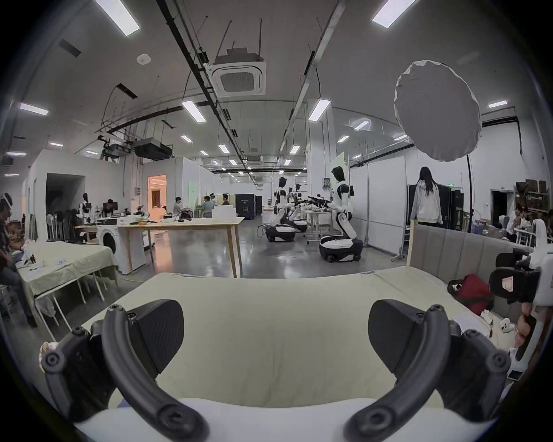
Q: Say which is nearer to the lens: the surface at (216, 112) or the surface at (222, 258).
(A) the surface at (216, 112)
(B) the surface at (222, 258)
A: (B)
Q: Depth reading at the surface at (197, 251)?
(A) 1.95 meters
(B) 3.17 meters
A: (B)
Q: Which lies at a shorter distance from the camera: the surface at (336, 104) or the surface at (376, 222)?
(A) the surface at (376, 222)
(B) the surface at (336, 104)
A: (A)
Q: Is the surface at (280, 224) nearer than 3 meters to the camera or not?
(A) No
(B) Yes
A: (A)
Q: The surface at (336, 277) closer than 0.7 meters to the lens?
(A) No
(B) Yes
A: (A)
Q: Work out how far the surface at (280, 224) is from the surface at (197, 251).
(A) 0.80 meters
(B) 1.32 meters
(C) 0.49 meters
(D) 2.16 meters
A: (D)
